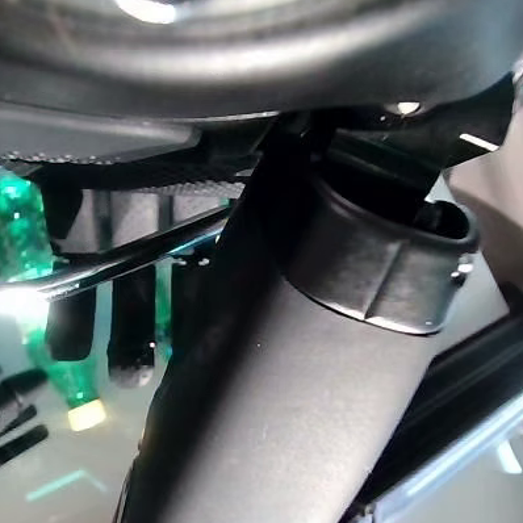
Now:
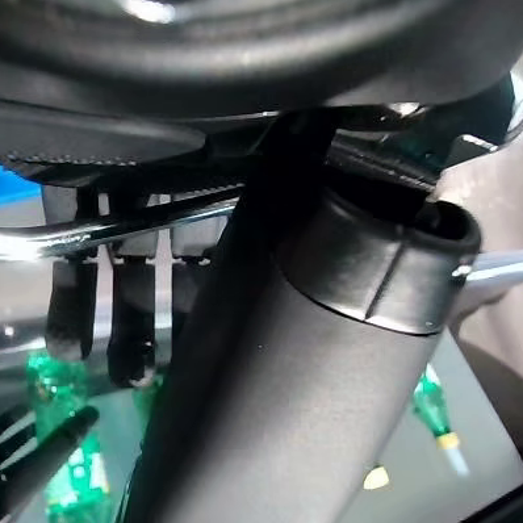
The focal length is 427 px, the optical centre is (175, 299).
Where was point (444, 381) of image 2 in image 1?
hidden
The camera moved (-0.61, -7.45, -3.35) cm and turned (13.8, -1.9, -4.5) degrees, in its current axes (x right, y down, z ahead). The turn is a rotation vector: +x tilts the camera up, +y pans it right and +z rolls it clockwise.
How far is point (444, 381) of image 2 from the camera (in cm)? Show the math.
In image 1: hidden, so can't triangulate
Depth ≈ 92.4 cm
